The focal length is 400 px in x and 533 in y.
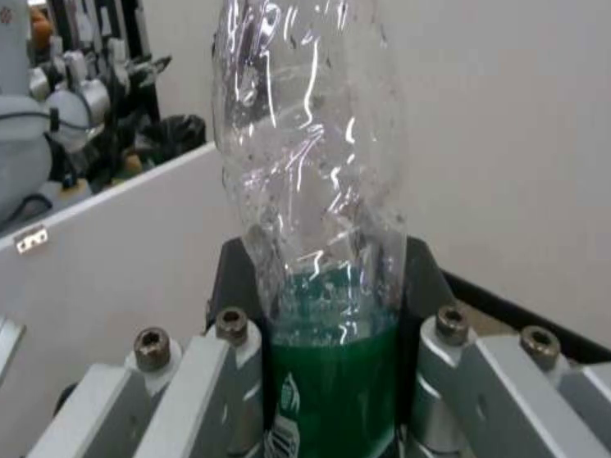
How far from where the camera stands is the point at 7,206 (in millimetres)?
965

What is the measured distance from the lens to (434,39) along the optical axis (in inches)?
39.60

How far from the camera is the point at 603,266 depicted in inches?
35.21

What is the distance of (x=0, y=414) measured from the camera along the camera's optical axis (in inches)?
24.97

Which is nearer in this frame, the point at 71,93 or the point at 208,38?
the point at 71,93

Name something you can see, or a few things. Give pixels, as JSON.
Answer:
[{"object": "bottle", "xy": [314, 189]}]

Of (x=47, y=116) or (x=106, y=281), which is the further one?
(x=47, y=116)

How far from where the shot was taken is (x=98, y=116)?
3.098 ft

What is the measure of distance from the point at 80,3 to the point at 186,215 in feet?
6.20

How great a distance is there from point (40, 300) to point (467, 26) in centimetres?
98.0

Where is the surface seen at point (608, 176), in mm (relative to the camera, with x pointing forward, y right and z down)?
(841, 614, -79)

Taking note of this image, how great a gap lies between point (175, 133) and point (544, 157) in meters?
1.16

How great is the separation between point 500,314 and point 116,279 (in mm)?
946

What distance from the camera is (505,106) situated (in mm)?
937

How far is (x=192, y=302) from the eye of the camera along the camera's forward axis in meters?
0.89

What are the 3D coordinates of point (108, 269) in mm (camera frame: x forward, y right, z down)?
(724, -368, 56)

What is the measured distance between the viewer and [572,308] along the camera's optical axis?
0.96 metres
